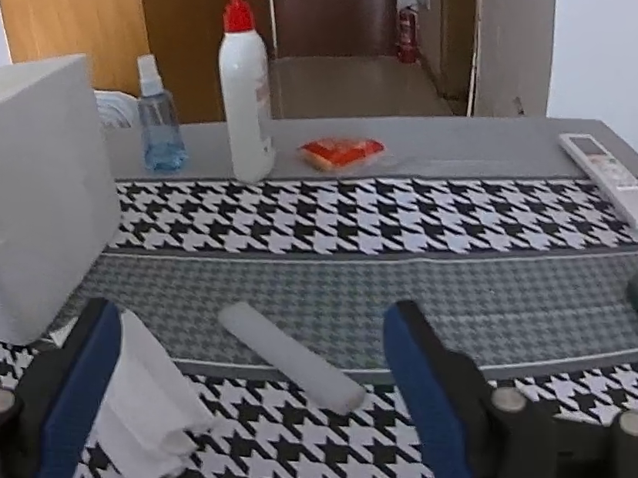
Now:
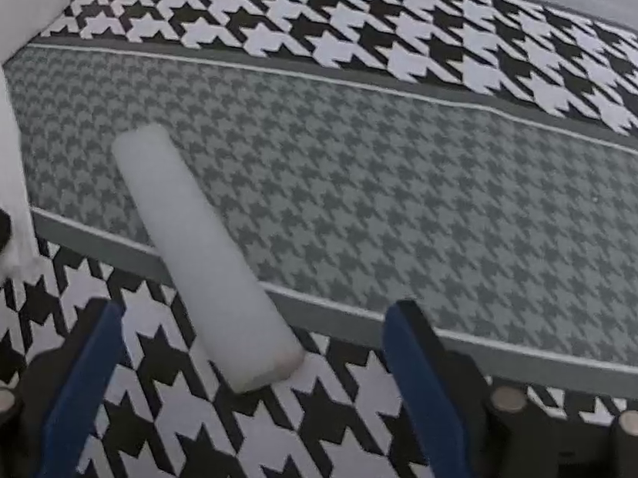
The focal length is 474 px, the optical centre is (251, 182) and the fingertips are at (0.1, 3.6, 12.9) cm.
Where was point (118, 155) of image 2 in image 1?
[223, 322]
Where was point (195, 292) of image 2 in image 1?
[301, 379]
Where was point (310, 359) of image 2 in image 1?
[367, 396]
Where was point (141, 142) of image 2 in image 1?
[236, 313]
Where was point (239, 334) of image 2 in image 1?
[333, 389]
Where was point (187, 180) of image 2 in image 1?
[273, 327]
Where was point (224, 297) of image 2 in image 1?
[319, 375]
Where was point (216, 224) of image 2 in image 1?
[299, 345]
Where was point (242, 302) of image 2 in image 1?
[329, 375]
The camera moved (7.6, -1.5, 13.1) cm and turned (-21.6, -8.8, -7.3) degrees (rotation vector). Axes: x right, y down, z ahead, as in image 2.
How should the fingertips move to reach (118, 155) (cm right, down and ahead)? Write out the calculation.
Match in image 1: (223, 322)
Lens distortion: small
With the camera's turn undone = (223, 322) rotated by (21.6, 8.8, 7.3) degrees = (291, 140)
Parallax in x = 291 - 118 = 173 px
Pixels from centre = 291 - 251 = 40 px
Depth = (focal length × move right - pixels from centre × move ahead) / parallax = (474 × 7.6 - 40 × 13.1) / 173 = (3602.4 - 524) / 173 = 3078.4 / 173 = 17.8 cm
Right of the camera = (x - centre x) × depth / focal length = (118 - 251) × 17.8 / 474 = -5.0 cm
Down from the camera = (y - centre y) × depth / focal length = (155 - 182) × 17.8 / 474 = -1.0 cm
Offset = (right, down, depth) - fingertips = (-5.0, -1.0, 17.8) - (0.1, 3.6, 12.9) = (-5.1, -4.6, 4.9) cm
Is that point where the fingertips would close? no
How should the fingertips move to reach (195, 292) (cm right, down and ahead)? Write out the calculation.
Match in image 1: (301, 379)
Lens distortion: significant, but it mostly cancels in the depth
With the camera's turn undone = (301, 379) rotated by (21.6, 8.8, 7.3) degrees = (357, 201)
Parallax in x = 357 - 195 = 162 px
Pixels from centre = 357 - 251 = 106 px
Depth = (focal length × move right - pixels from centre × move ahead) / parallax = (474 × 7.6 - 106 × 13.1) / 162 = (3602.4 - 1388.6) / 162 = 2213.8 / 162 = 13.7 cm
Right of the camera = (x - centre x) × depth / focal length = (195 - 251) × 13.7 / 474 = -1.6 cm
Down from the camera = (y - centre y) × depth / focal length = (292 - 182) × 13.7 / 474 = 3.2 cm
Offset = (right, down, depth) - fingertips = (-1.6, 3.2, 13.7) - (0.1, 3.6, 12.9) = (-1.7, -0.4, 0.8) cm
Is that point where the fingertips would close? maybe
